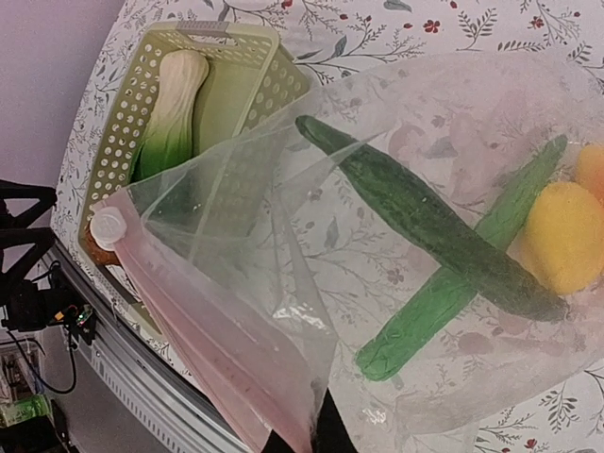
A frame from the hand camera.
Prompt: Let me know the depth of pixel column 360, row 196. [centimetres] Answer in JSON.
Response: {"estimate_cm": 28.3}

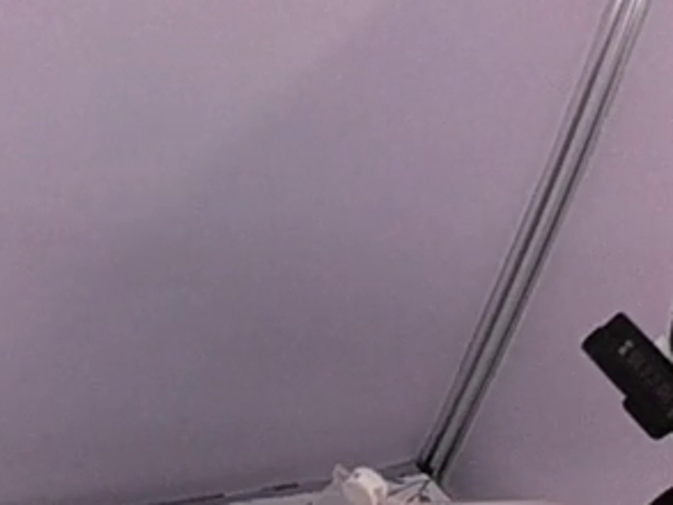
Prompt: Let me know the depth of pixel column 302, row 88. [centimetres] Answer in JSON.
Response: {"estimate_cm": 61.0}

